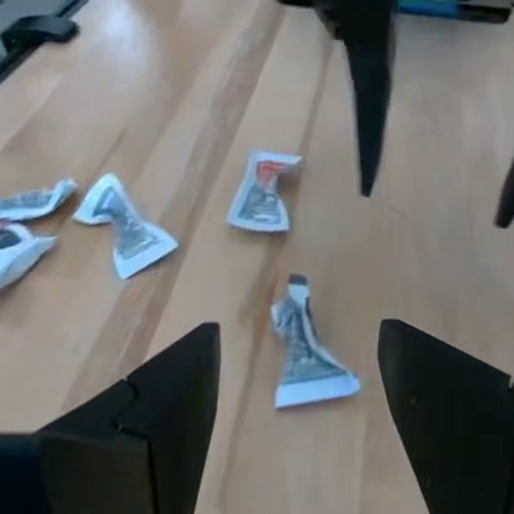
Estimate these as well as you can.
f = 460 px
> How distant is the twisted packet at <301, 353> from the gripper fingertips?
8.9 cm
